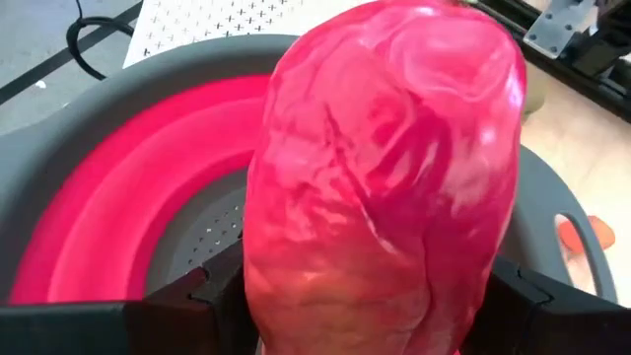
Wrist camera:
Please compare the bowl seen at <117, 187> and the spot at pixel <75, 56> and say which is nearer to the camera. The bowl seen at <117, 187>
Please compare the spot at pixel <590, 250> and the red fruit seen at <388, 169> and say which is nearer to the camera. The red fruit seen at <388, 169>
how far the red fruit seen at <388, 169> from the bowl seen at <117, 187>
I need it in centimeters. 12.9 cm
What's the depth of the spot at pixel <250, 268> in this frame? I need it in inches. 2.7 in
